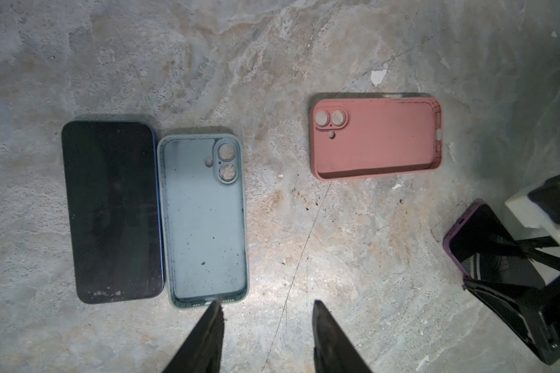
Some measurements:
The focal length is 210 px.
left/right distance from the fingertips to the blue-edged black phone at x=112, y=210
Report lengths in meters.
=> 0.13 meters left
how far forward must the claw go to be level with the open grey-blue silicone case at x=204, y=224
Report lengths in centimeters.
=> Roughly 11 centimeters
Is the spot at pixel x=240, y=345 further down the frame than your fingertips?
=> Yes
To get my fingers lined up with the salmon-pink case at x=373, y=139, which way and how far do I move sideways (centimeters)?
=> 12 centimeters right
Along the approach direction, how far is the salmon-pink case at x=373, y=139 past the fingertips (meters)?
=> Roughly 0.16 meters
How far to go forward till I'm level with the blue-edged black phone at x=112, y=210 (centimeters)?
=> Roughly 10 centimeters
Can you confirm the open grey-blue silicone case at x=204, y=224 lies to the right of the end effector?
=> No
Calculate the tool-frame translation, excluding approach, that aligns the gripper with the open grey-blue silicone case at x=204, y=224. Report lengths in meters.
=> 0.06 meters left, 0.03 meters down
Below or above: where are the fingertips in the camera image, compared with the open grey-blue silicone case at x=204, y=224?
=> Below
